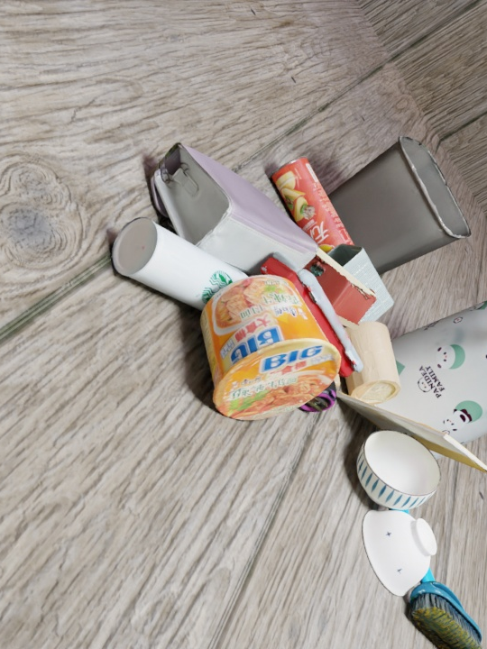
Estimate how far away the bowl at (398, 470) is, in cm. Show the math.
Edges: (356, 470), (439, 470)
Real size ≈ 11.5 cm
Size in the image = 439 - 356 = 83 px
Focal length ≈ 830 px
Distance = focal length · real size / size in the image = 830 · 11.5 / 83 = 115.0 cm
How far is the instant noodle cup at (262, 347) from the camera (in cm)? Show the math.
Edges: (268, 274), (268, 417)
Real size ≈ 16.3 cm
Size in the image = 417 - 274 = 143 px
Distance = focal length · real size / size in the image = 830 · 16.3 / 143 = 94.6 cm
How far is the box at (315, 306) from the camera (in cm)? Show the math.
Edges: (272, 254), (362, 369)
Real size ≈ 19.1 cm
Size in the image = √((362 - 272)² + (369 - 254)²) = 146 px
Distance = focal length · real size / size in the image = 830 · 19.1 / 146 = 108.6 cm
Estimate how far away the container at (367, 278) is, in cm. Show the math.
Edges: (342, 244), (377, 320)
Real size ≈ 13.2 cm
Size in the image = √((377 - 342)² + (320 - 244)²) = 84 px
Distance = focal length · real size / size in the image = 830 · 13.2 / 84 = 130.4 cm
